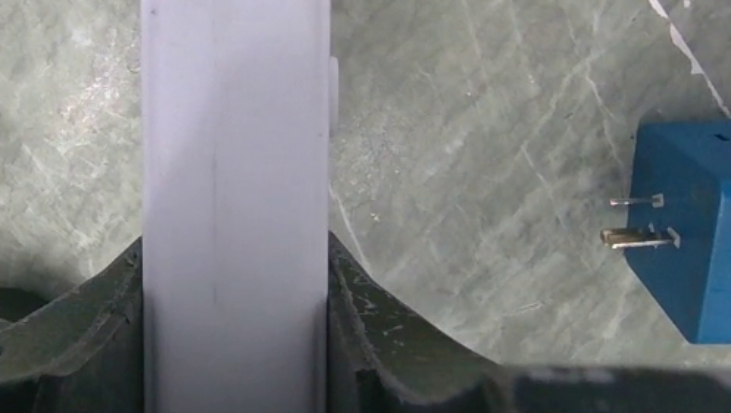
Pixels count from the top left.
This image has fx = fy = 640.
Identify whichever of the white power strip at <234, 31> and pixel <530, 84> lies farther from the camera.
Farther: pixel <530, 84>
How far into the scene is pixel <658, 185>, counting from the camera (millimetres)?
The camera is 239 millimetres from pixel <658, 185>.
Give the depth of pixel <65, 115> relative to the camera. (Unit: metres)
Close to 0.213 metres.
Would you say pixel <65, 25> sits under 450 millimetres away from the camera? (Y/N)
Y.
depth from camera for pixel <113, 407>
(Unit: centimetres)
That's 8.6 centimetres.
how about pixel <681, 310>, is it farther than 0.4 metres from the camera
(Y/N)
N.
